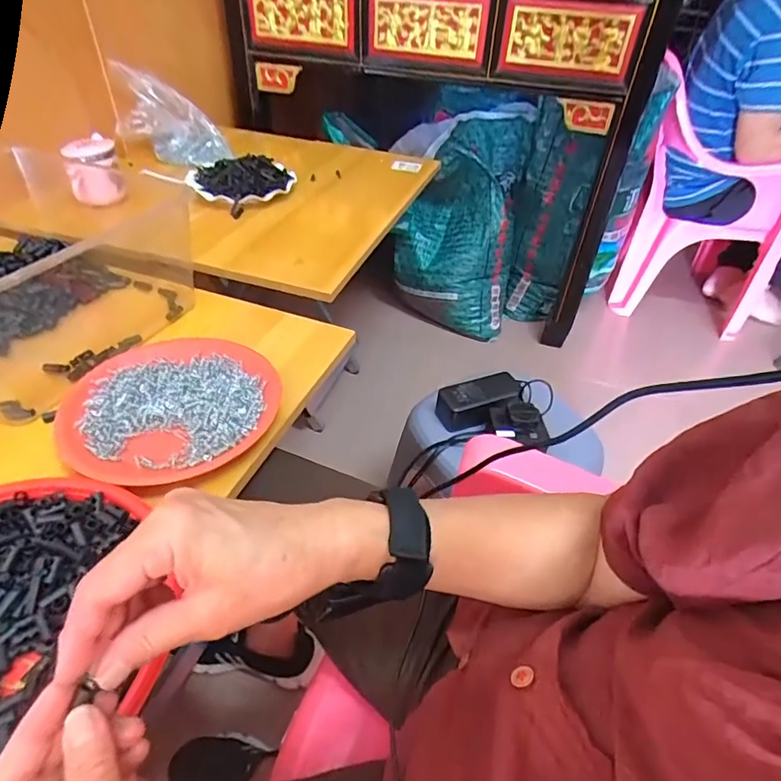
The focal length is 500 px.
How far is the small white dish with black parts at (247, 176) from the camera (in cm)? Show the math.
Endpoints: (185, 183), (295, 175)
Actual size: about 19.0 cm
Size in the image = sqrt((295 - 185)^2 + (183 - 175)^2) = 110 px
Depth = focal length * actual size / size in the image = 500 * 19.0 / 110 = 86.4 cm
